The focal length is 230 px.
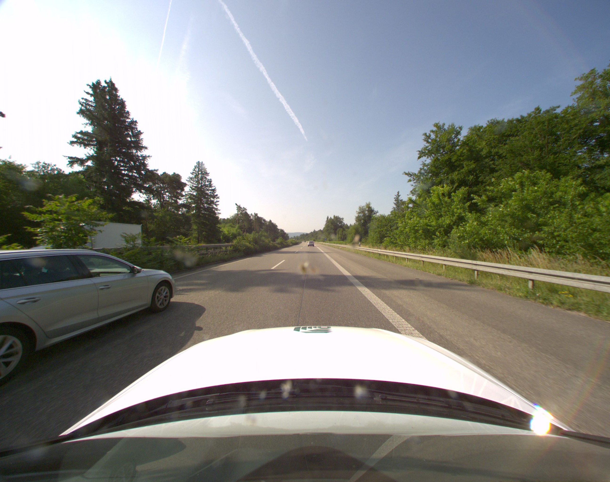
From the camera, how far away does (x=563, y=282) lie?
527 cm

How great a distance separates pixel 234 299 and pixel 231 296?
363 mm

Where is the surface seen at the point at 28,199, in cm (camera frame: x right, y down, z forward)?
(-3122, -439, 2537)

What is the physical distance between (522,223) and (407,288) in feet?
25.0

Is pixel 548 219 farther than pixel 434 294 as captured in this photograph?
Yes

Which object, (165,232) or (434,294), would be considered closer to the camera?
(434,294)

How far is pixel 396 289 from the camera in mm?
6900

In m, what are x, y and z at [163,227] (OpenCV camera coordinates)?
(-29.31, -2.38, 45.80)

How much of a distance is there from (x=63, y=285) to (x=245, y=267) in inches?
411

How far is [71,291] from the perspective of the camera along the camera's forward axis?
3233 mm

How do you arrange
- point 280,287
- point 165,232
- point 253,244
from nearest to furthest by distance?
1. point 280,287
2. point 253,244
3. point 165,232

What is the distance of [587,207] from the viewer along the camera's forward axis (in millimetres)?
8377

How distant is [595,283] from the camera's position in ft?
15.4

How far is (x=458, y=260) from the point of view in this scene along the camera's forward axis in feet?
30.1

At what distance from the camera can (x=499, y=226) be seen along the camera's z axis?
12017 millimetres

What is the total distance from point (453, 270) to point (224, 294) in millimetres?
8940

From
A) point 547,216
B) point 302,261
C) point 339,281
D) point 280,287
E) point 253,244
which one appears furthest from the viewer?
point 253,244

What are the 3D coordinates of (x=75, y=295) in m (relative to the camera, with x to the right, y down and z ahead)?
(-3.35, 0.80, 3.27)

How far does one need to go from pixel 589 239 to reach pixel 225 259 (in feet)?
62.5

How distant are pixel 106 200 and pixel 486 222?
4968cm

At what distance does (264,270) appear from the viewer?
1191 cm

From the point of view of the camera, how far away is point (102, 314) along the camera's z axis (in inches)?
143

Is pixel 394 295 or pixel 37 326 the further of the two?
pixel 394 295
